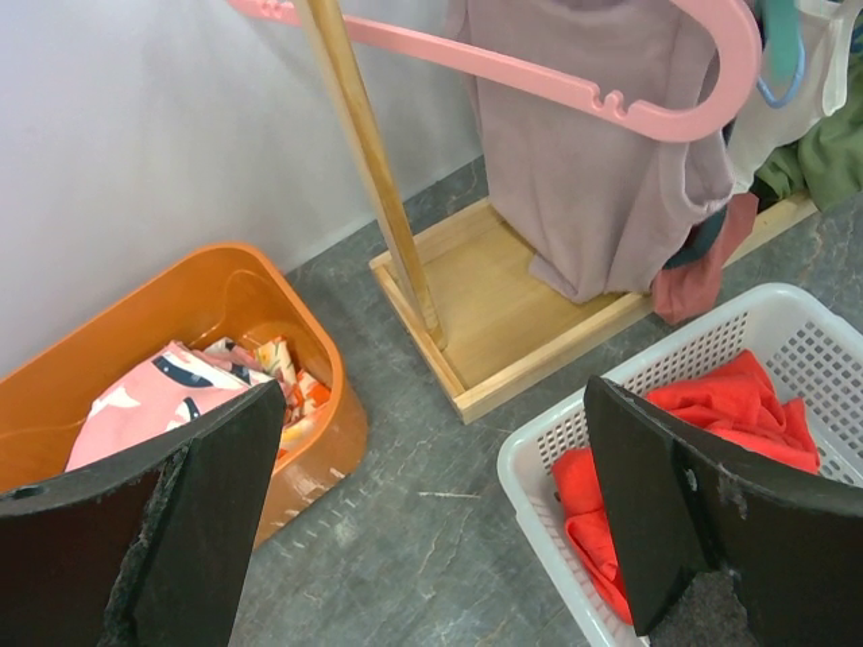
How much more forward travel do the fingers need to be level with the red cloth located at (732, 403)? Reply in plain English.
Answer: The red cloth located at (732, 403) is 0.172 metres ahead.
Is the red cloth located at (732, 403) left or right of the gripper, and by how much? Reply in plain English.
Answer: Close to 0.273 metres to the right.
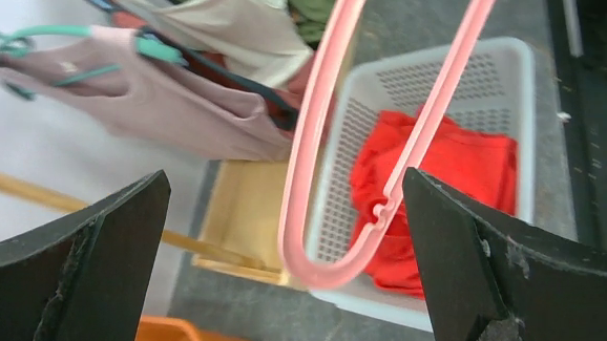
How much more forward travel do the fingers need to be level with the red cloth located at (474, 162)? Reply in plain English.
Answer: The red cloth located at (474, 162) is 0.191 metres ahead.
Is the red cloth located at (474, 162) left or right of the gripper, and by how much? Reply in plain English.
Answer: Close to 0.217 metres to the right.
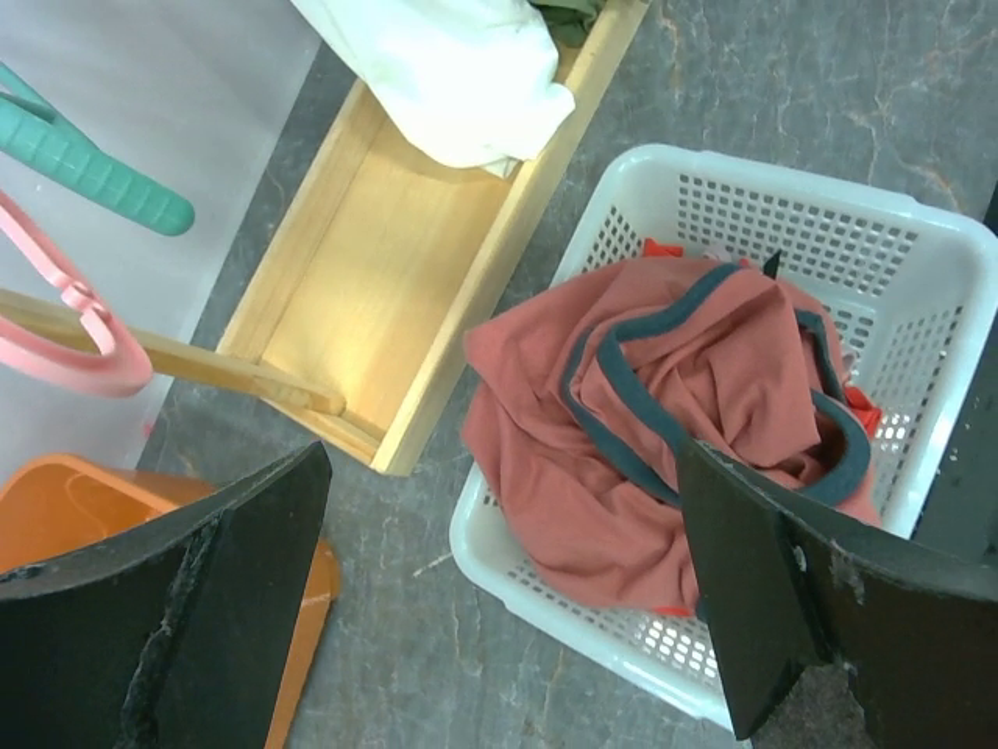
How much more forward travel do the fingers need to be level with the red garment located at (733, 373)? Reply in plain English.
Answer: The red garment located at (733, 373) is 0.145 metres ahead.
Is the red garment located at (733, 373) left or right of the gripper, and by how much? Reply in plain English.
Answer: Close to 0.133 metres to the right.
